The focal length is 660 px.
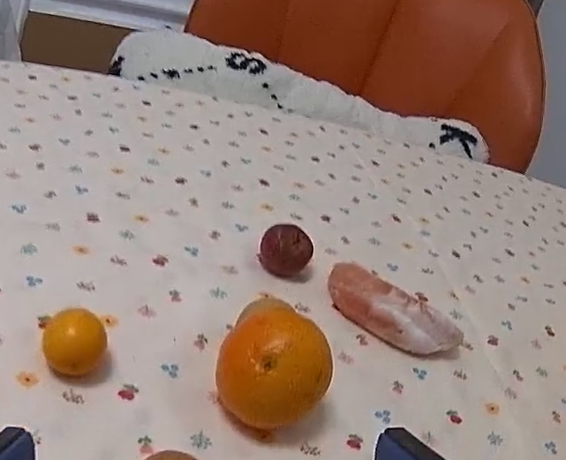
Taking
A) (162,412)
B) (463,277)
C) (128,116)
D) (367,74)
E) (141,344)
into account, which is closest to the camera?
(162,412)

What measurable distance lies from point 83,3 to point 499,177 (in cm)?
134.8

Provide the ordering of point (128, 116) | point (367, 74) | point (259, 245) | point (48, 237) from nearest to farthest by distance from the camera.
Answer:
point (48, 237) < point (259, 245) < point (128, 116) < point (367, 74)

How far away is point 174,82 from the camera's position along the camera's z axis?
765 millimetres

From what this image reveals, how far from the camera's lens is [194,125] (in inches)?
18.14

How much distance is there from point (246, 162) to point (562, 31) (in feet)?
5.090

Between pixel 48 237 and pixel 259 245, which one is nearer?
pixel 48 237

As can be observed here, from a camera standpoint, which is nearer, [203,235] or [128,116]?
[203,235]

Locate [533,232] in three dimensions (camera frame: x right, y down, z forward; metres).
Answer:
(0.198, -0.001, 0.493)

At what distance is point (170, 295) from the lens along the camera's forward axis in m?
0.289

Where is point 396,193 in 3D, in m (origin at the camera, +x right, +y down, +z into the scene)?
(0.081, -0.026, 0.465)

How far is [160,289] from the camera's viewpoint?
0.290m

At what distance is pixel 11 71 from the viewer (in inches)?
18.09

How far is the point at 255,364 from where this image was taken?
220 mm

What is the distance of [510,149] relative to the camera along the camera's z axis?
0.778m

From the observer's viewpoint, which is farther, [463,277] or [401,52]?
[401,52]

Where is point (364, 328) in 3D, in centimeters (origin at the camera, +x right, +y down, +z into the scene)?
(3.9, 4.6, 31.2)

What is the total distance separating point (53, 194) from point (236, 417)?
170 millimetres

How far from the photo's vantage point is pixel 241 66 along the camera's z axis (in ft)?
2.585

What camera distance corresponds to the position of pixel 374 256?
0.376 meters

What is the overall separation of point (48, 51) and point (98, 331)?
4.987 ft

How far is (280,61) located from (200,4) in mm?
132

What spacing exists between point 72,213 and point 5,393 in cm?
12.9
